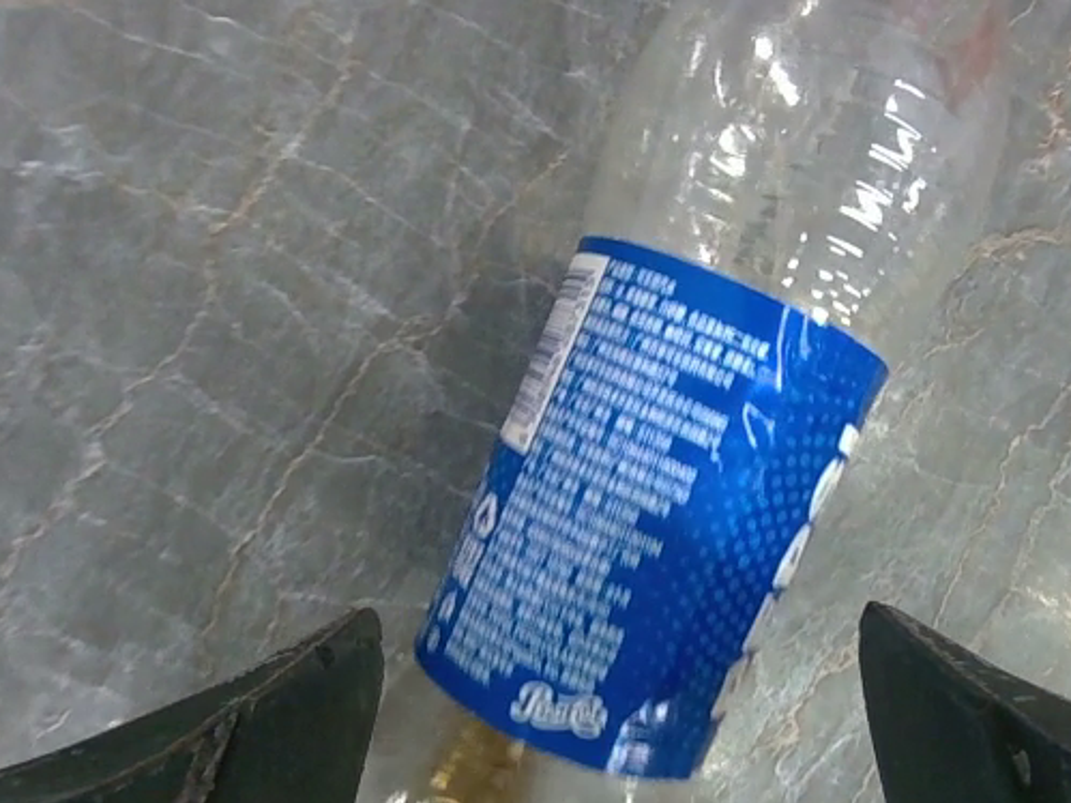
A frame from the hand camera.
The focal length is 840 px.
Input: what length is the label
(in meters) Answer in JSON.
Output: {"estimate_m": 0.074}
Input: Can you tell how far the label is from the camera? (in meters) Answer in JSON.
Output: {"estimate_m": 0.121}
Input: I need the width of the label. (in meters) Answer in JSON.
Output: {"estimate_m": 0.050}
